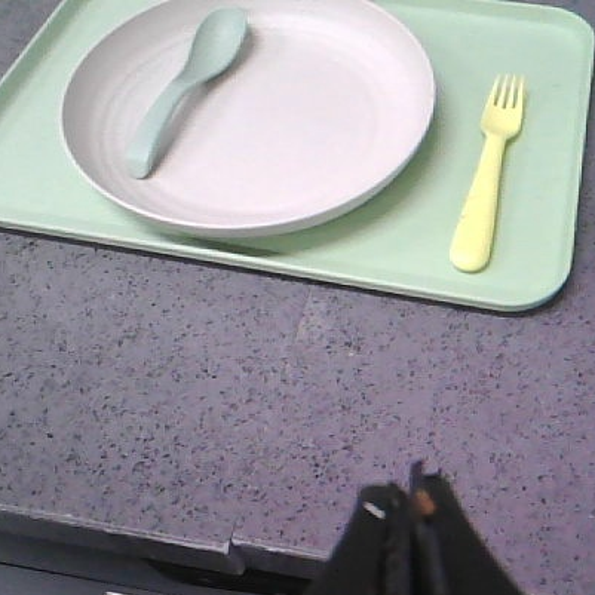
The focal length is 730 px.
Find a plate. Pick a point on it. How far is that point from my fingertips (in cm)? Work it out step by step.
Where the fingertips would meet: at (411, 539), depth ≈ 11.7 cm
Plate: at (290, 140), depth ≈ 45.5 cm
Ahead = object depth − fingertip depth = 45.5 − 11.7 = 33.8 cm
Right of the fingertips ≈ -6.7 cm
Down from the fingertips ≈ -15.5 cm
Total distance = √(ahead² + right² + down²) = √(33.8² + (-6.7)² + (-15.5)²) = 37.8 cm
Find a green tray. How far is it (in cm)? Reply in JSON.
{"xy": [6, 174], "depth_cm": 44.5}
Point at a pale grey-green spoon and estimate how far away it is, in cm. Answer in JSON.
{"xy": [221, 33], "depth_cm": 48.9}
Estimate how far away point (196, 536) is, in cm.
32.8
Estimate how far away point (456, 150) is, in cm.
45.4
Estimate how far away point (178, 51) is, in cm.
49.5
